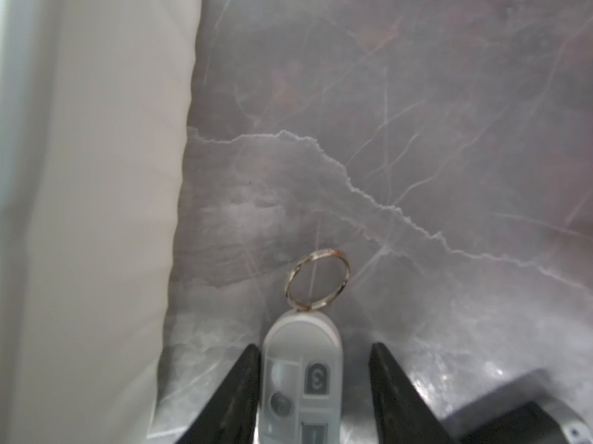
1. Which side of the gripper, right or left, faces toward the dark silver-rimmed fob at pixel 519,422 in the camera image?
right
2. To grab the dark silver-rimmed fob at pixel 519,422 from the side while staying clear of the car key at pixel 302,384, approach from its right or left side, camera's view?
right
